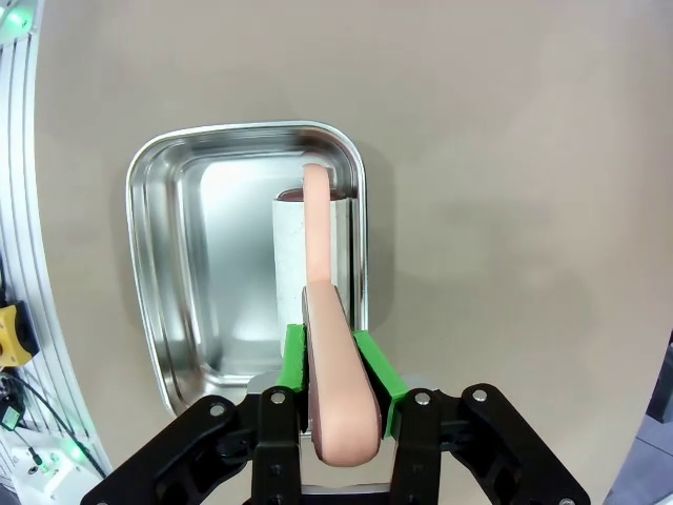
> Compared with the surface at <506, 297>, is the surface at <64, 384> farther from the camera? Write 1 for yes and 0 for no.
1
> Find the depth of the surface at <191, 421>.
0.092 metres
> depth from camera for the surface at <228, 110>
0.228 metres
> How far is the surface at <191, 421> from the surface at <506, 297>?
0.246 metres
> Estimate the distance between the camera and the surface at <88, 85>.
0.214 metres
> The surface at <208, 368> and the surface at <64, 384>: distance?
0.361 metres
